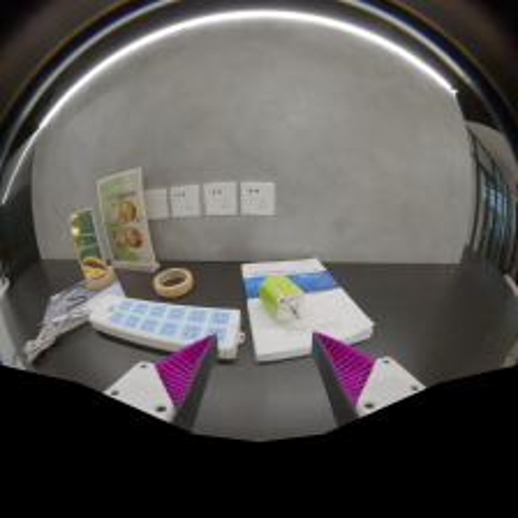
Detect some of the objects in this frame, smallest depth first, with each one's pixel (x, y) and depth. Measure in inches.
white power strip: [163, 327], 12.1 in
green plug adapter: [283, 299], 12.9 in
white book: [331, 313], 14.2 in
beige tape roll: [181, 290], 17.3 in
white wall socket: [255, 197], 20.5 in
white wall socket: [220, 197], 20.6 in
white wall socket: [156, 200], 20.7 in
white wall socket: [186, 202], 20.8 in

